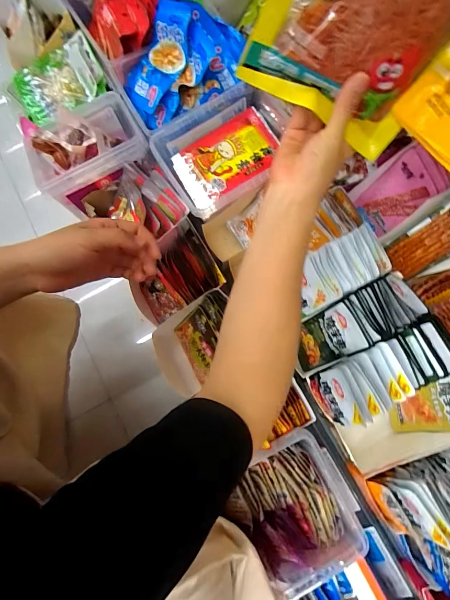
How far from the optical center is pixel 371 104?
312mm

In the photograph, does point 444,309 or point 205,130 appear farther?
point 205,130

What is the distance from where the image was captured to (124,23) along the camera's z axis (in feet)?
1.688

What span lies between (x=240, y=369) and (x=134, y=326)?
479mm

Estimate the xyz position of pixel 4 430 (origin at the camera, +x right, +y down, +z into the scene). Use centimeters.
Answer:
(-30.1, 17.8, 46.6)

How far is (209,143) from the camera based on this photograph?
0.524 metres

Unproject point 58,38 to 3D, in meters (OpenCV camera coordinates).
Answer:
(-0.320, -0.504, 0.627)

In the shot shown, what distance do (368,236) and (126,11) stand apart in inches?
20.28

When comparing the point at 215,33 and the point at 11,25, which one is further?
the point at 11,25

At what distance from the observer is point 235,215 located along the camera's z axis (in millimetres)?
555

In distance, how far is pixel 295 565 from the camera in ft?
1.453

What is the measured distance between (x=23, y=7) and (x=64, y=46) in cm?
14.3

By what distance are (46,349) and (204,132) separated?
45.6 cm

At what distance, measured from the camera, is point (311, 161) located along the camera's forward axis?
12.33 inches

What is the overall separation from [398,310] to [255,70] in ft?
1.028

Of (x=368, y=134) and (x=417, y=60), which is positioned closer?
(x=417, y=60)

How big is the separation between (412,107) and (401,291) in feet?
0.686

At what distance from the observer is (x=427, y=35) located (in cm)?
27.1

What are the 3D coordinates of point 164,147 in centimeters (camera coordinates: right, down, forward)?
(-9.6, -24.4, 51.9)

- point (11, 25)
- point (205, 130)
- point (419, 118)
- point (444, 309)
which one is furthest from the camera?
point (11, 25)

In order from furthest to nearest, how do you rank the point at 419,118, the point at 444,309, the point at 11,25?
the point at 11,25, the point at 444,309, the point at 419,118

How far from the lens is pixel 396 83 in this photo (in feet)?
0.983

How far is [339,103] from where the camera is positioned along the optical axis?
0.994ft
